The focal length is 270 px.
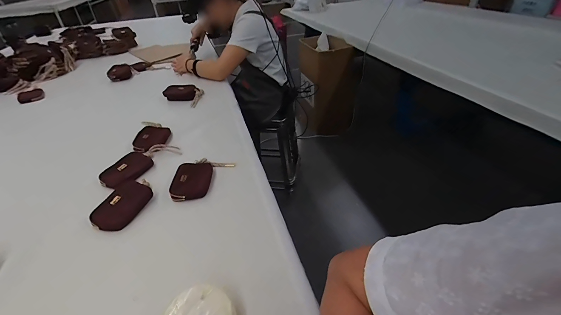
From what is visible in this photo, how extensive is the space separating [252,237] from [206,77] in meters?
0.865

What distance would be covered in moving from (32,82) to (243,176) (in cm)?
124.9

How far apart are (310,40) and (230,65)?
4.087 ft

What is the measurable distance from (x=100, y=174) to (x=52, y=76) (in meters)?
0.996

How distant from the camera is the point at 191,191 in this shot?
593mm

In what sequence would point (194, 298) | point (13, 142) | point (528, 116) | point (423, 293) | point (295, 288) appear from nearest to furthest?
point (423, 293)
point (194, 298)
point (295, 288)
point (13, 142)
point (528, 116)

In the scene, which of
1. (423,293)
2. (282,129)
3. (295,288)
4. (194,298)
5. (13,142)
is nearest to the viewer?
(423,293)

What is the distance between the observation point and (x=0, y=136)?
87.2 centimetres

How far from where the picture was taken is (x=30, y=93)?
1.102 m

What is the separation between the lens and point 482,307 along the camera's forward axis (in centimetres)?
18.5

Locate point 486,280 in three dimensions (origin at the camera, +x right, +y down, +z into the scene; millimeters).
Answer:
(140, 83, 183)

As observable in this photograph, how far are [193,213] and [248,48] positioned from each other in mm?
903

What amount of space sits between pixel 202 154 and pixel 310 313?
1.528ft

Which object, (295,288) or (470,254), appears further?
(295,288)

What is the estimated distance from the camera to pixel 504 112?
1.114 meters

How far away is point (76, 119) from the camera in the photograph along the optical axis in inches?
38.61

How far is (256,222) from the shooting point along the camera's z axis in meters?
0.545

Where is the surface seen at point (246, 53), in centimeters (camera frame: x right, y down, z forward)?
(-15.1, -46.2, 119.7)

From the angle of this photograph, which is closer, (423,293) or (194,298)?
(423,293)

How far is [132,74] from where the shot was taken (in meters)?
1.263

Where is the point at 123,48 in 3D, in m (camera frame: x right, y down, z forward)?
(-0.948, -0.659, 1.628)

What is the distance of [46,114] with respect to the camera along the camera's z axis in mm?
1001

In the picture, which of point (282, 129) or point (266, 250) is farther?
point (282, 129)
